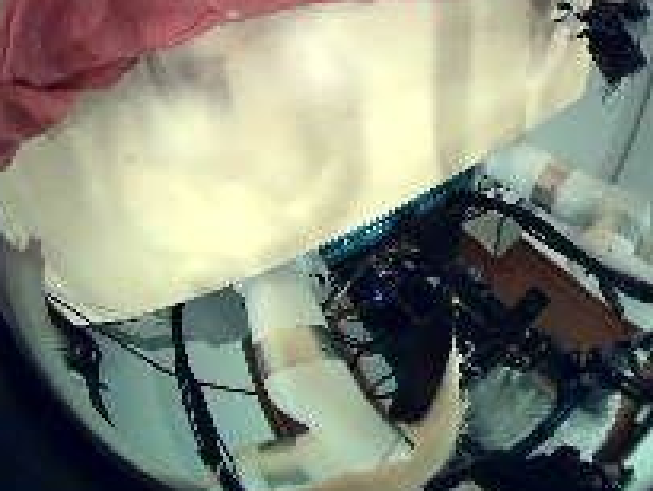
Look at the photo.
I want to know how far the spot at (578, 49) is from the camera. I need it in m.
0.187 meters.
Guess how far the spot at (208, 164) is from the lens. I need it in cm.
19.8 centimeters.
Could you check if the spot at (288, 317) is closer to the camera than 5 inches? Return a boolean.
False
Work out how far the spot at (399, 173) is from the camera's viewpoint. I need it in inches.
10.6 inches.
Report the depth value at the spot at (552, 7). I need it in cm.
12.1 centimeters.
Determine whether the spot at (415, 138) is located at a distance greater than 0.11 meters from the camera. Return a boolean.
True
